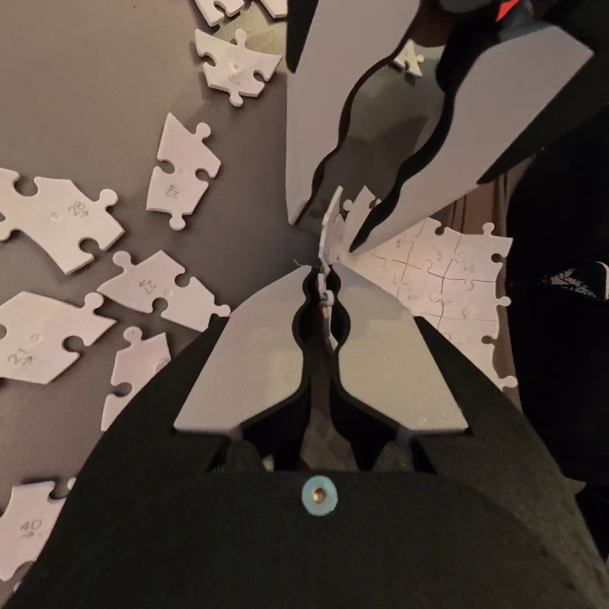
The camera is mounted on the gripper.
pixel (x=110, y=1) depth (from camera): 11cm
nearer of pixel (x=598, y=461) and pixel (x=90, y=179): Pixel (x=90, y=179)
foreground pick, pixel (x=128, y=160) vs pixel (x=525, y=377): Pixel (x=128, y=160)
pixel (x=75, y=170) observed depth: 11cm
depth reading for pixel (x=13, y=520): 10cm
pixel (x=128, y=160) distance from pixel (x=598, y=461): 36cm
